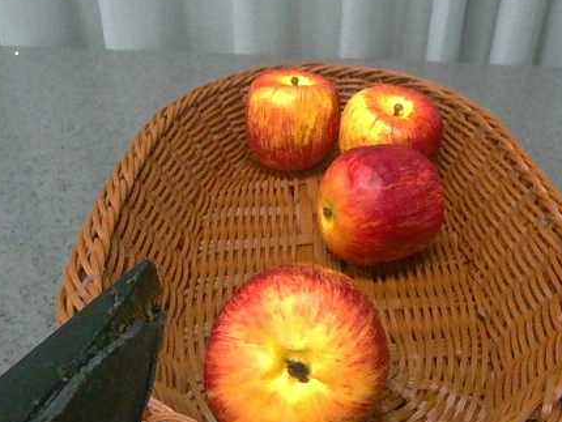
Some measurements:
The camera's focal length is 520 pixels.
How far is the wicker basket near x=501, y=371 from the end effector fingertips?
a: 58.7 cm
b: 25.9 cm
c: 17.3 cm
d: 39.0 cm
Answer: c
